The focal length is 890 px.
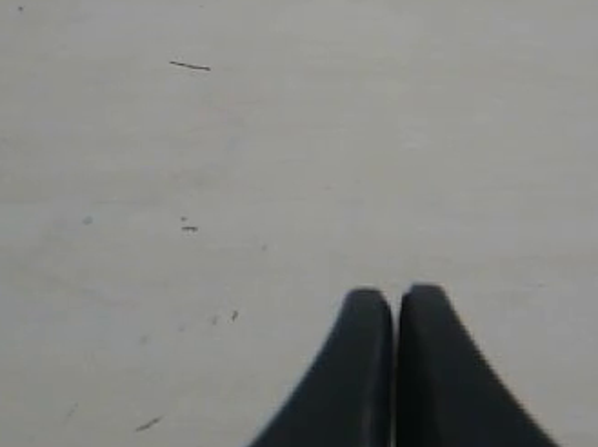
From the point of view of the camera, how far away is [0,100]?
18.36 inches

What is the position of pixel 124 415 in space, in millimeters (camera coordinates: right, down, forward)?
(-58, 64, 324)

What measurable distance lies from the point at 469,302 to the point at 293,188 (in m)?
0.099

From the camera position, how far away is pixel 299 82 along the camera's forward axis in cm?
46.1

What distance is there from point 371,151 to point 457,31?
0.116m

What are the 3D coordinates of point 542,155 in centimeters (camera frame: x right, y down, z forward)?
(11.2, -3.1, 40.4)

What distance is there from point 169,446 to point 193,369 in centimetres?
3.0

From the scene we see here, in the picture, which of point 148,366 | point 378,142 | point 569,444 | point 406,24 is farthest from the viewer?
point 406,24

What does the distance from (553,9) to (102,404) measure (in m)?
0.329

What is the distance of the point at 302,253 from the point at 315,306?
0.029 metres

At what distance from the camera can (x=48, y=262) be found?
1.249 feet

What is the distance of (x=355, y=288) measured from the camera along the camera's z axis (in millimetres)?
355

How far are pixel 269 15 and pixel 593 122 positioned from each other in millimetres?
198

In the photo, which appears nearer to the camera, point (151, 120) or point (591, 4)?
point (151, 120)

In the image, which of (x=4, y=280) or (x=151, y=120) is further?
(x=151, y=120)

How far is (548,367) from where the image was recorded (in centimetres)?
32.0

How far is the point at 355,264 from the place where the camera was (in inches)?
14.34

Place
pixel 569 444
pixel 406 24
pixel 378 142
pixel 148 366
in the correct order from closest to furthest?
1. pixel 569 444
2. pixel 148 366
3. pixel 378 142
4. pixel 406 24

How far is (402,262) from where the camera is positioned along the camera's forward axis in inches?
14.28

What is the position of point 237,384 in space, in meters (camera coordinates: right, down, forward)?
(-0.021, 0.056, 0.329)

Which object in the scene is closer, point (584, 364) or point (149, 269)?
point (584, 364)

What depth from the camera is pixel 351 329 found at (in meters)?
0.105

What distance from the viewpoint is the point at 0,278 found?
0.376 metres
